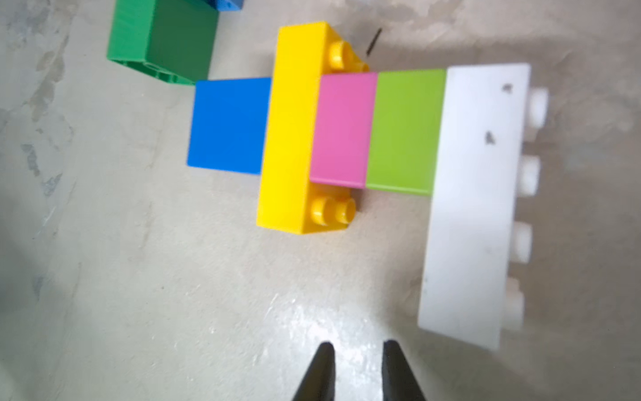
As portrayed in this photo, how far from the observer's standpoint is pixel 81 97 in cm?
24.0

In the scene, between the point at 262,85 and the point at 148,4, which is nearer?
the point at 262,85

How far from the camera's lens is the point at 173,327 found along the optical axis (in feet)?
0.586

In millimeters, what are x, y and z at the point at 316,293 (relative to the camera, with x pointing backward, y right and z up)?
(-133, -1, -37)

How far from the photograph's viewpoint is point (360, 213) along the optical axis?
0.404 ft

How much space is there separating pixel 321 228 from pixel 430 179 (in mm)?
43

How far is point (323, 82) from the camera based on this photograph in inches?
3.71

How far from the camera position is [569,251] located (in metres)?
0.085

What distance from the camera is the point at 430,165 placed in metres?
0.075

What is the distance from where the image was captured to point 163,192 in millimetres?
187

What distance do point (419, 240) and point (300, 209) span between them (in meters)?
0.047

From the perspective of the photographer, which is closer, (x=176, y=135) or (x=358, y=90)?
(x=358, y=90)

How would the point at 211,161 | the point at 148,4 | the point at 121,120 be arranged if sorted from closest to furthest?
1. the point at 211,161
2. the point at 148,4
3. the point at 121,120

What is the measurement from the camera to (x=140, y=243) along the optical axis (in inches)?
7.74

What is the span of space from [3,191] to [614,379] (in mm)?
423

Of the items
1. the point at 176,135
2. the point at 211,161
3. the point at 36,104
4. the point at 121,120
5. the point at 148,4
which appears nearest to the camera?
the point at 211,161

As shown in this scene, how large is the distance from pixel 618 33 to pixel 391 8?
3.04 inches

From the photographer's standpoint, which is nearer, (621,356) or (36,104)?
(621,356)

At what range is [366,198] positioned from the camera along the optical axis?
12.2 cm

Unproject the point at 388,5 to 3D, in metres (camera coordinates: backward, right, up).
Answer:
(-0.119, 0.028, 0.075)

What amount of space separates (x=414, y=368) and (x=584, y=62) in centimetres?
11.3

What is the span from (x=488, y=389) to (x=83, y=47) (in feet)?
1.037

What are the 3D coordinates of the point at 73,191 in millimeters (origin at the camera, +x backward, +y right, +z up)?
(-238, -173, 6)
